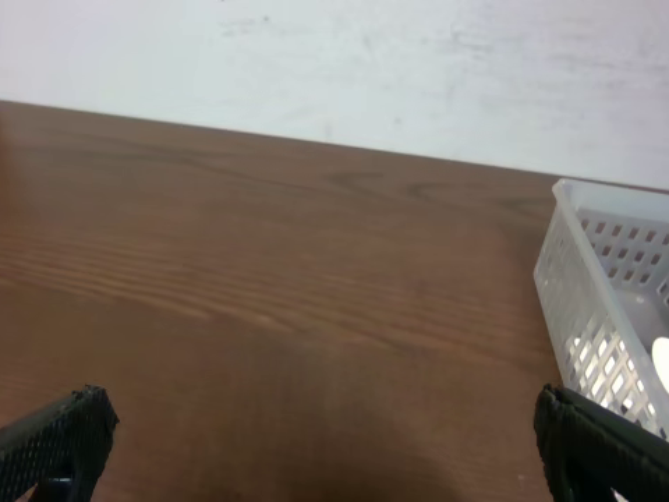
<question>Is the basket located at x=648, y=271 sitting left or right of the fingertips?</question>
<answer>Right.</answer>
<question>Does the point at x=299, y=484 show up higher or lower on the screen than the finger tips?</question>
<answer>Lower.</answer>
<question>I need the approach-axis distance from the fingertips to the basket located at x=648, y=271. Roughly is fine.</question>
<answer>27 centimetres.</answer>
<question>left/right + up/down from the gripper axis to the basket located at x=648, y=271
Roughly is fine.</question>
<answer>Right by 28 centimetres, down by 11 centimetres.</answer>
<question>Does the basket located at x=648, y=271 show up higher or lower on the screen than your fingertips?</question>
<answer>Higher.</answer>
